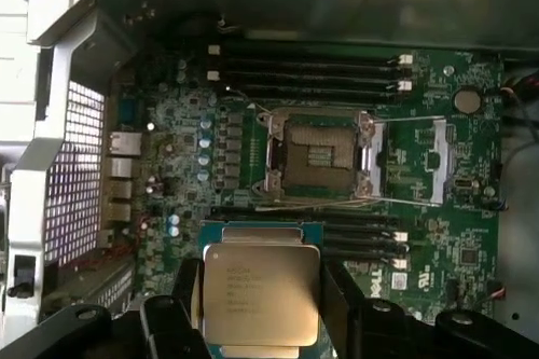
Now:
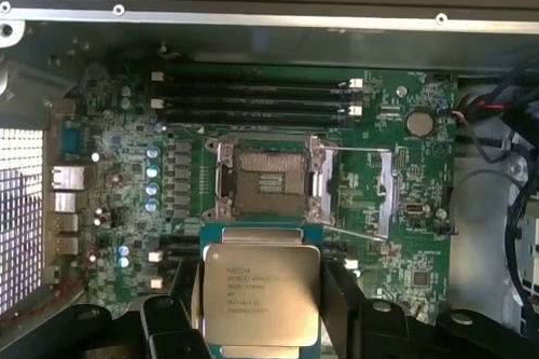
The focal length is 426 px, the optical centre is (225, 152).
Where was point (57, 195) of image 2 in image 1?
[114, 160]
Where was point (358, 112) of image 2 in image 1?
[408, 87]
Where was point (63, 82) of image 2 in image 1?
[131, 46]
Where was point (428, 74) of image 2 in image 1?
[475, 54]
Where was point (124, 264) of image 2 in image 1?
[174, 234]
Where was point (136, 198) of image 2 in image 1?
[187, 169]
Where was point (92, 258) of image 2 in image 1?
[143, 225]
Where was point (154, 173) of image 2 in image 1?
[207, 143]
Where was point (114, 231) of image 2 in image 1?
[165, 201]
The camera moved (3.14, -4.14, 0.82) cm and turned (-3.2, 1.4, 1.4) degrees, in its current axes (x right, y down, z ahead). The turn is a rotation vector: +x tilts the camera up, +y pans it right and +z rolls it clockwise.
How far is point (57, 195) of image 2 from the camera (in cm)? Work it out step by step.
In image 1: (114, 160)
Lens distortion: small
Corrected for the turn = (114, 160) rotated by (3.2, -1.4, -1.4) degrees = (103, 139)
Parallax in y = 139 − 195 = -56 px
Pixels from centre = 139 − 152 = -13 px
Depth = (focal length × move down − pixels from centre × move ahead) ÷ parallax = (426 × (-4.14) − (-13) × 0.82) ÷ (-56) = (-1763.64 − (-10.66)) ÷ (-56) = -1752.98 ÷ (-56) = 31.3 cm
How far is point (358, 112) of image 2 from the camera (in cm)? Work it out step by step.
In image 1: (408, 87)
Lens distortion: small
Corrected for the turn = (408, 87) rotated by (3.2, -1.4, -1.4) degrees = (396, 59)
Parallax in y = 59 − 112 = -53 px
Pixels from centre = 59 − 152 = -93 px
Depth = (focal length × move down − pixels from centre × move ahead) ÷ parallax = (426 × (-4.14) − (-93) × 0.82) ÷ (-53) = (-1763.64 − (-76.26)) ÷ (-53) = -1687.38 ÷ (-53) = 31.8 cm
